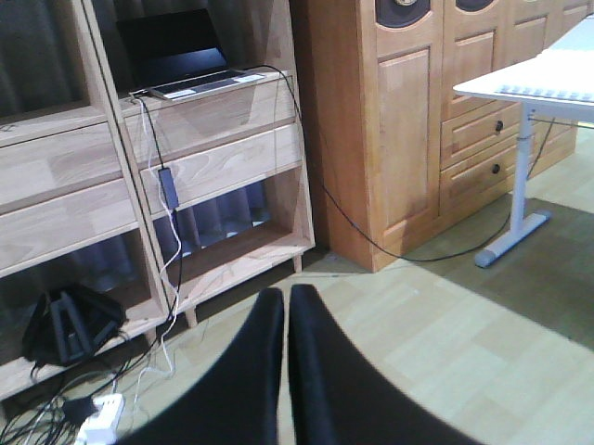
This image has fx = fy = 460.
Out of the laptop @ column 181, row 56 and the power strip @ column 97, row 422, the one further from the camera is the laptop.
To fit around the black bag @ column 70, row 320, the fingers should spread 0.23 m.
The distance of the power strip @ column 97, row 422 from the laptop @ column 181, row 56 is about 1.06 m.
